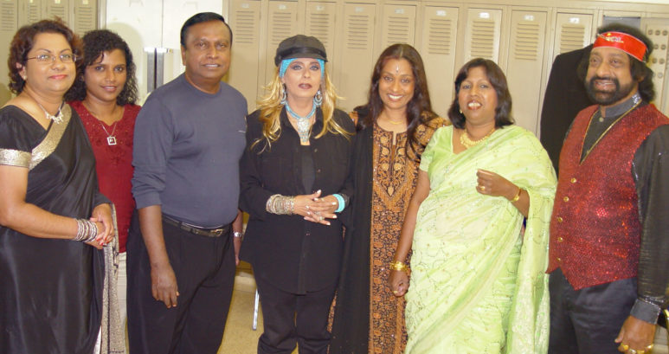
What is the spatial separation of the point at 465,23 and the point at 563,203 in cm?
247

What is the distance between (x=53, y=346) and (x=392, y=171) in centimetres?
150

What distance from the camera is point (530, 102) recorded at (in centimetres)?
405

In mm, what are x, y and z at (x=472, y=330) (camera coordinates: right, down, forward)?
(543, 604, 2035)

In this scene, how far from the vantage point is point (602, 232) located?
5.85ft

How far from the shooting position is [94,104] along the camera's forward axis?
2256 millimetres

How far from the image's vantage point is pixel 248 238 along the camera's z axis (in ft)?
7.50

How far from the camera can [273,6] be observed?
418 centimetres

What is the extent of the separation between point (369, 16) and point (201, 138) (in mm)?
2434

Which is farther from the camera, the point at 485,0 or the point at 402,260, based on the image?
the point at 485,0

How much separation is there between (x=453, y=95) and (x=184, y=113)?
2565 mm

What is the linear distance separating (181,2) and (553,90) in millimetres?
3110

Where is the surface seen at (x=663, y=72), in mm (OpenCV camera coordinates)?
(2468, -786, 3873)

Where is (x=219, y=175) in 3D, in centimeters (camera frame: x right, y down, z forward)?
(-47, -1, 212)

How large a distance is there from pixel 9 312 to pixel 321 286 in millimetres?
1150

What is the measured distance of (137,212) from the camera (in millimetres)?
2143

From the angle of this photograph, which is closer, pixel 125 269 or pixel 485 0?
pixel 125 269

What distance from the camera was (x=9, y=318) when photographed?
5.60 feet

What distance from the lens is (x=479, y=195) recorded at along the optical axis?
204 centimetres

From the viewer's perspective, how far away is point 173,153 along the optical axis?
6.77ft

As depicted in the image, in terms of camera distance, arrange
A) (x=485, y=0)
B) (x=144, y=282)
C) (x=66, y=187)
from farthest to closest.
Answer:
(x=485, y=0), (x=144, y=282), (x=66, y=187)

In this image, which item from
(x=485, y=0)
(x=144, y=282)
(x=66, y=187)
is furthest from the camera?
(x=485, y=0)

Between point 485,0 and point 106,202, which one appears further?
point 485,0
